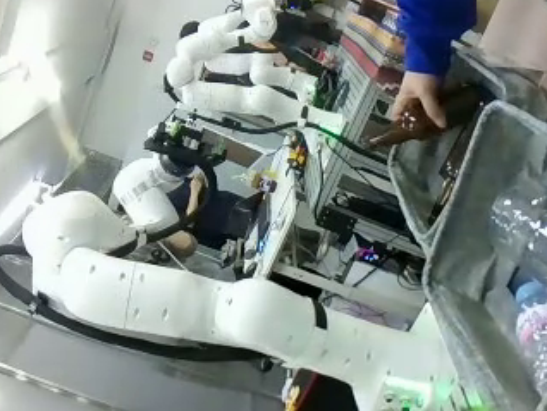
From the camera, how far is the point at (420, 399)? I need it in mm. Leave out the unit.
975
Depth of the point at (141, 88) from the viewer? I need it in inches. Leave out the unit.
210.4
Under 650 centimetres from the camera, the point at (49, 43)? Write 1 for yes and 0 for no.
1
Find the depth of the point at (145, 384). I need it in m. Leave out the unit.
3.785
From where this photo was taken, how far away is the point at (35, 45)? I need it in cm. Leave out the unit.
378.6
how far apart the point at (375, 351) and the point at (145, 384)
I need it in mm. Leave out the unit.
3091
